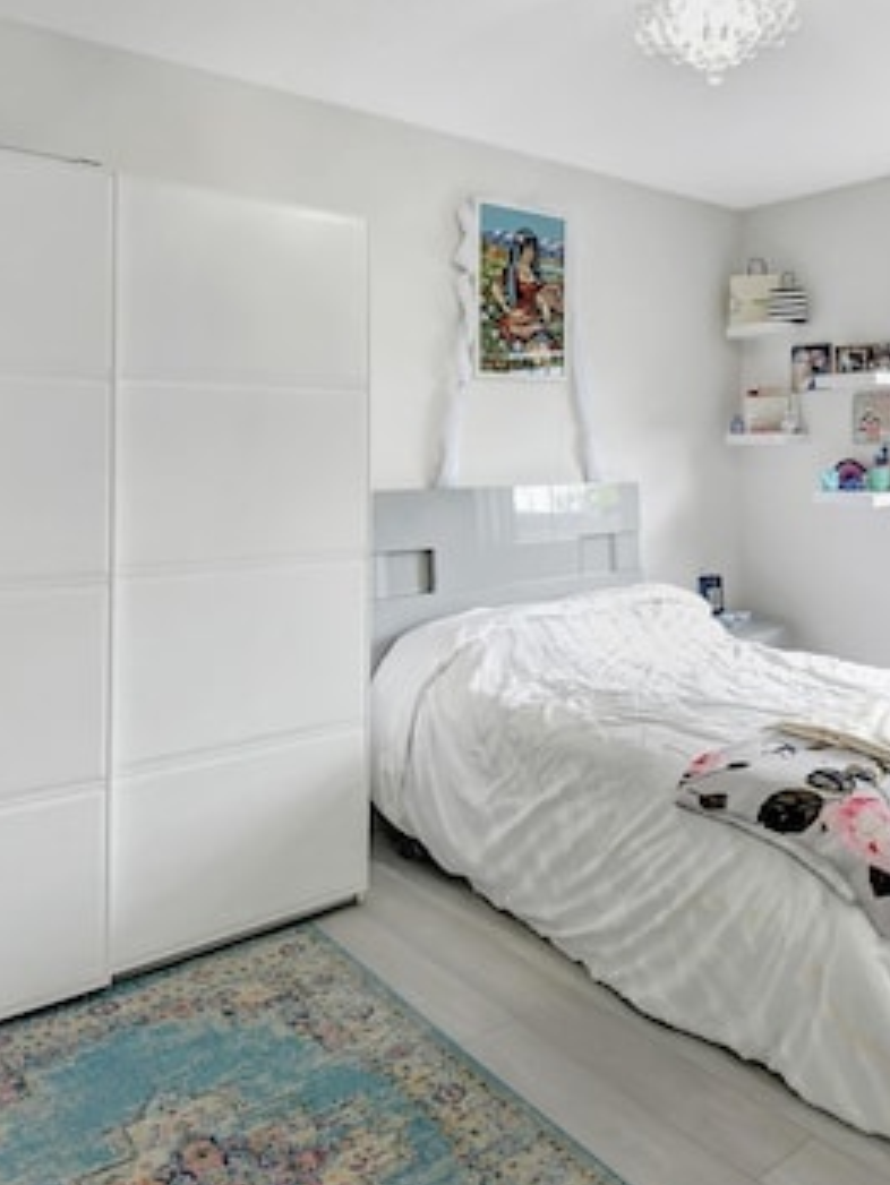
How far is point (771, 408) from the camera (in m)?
5.012
